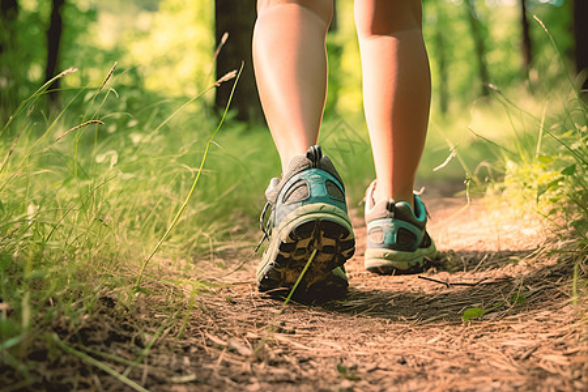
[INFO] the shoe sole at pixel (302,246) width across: 97 mm
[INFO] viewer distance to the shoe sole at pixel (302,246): 837 mm
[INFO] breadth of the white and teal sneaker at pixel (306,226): 106 mm
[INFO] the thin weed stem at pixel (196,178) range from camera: 780 mm
